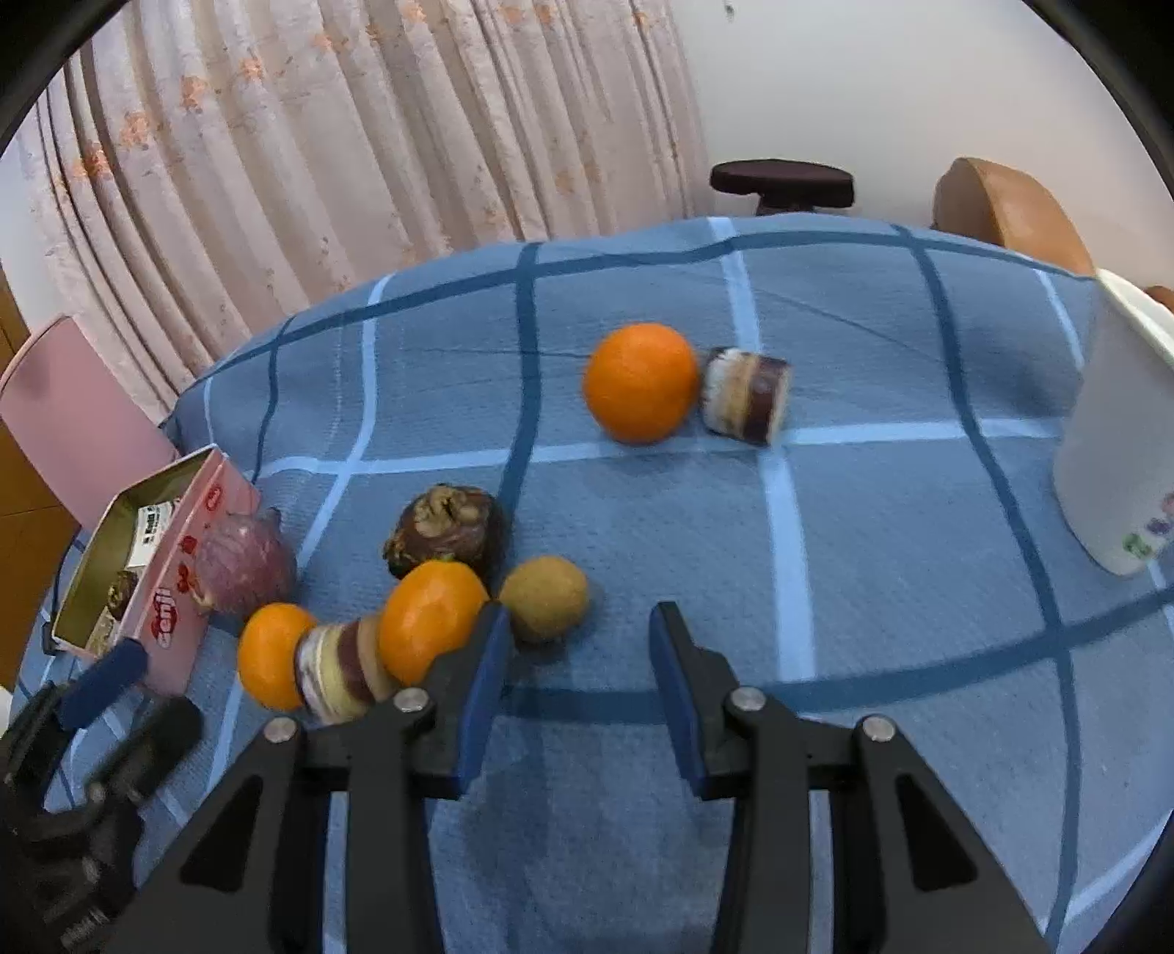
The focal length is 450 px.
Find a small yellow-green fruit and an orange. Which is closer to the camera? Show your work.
Small yellow-green fruit: pixel (544, 594), depth: about 12.4 cm
Orange: pixel (642, 376), depth: about 15.9 cm
Comparison: 12.4 < 15.9
Closer to the camera: small yellow-green fruit
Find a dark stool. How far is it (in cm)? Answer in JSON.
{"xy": [784, 187], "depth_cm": 126.6}
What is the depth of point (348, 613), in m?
0.164
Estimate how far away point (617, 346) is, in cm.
16.2
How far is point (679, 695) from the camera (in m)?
0.080
